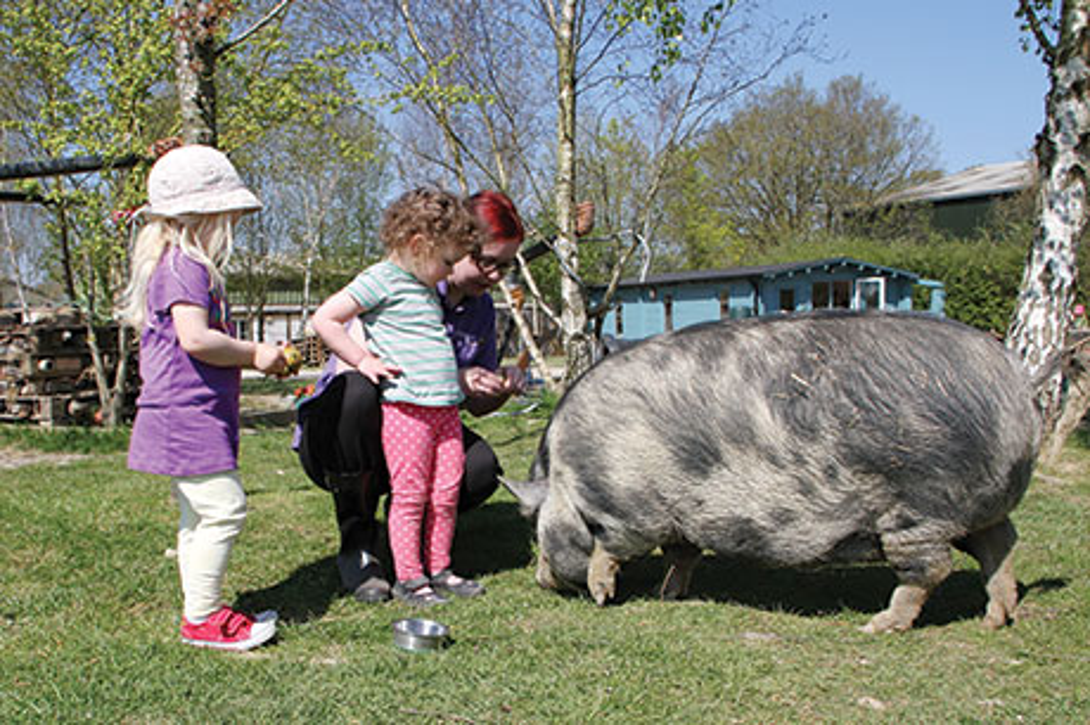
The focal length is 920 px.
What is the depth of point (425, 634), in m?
3.366
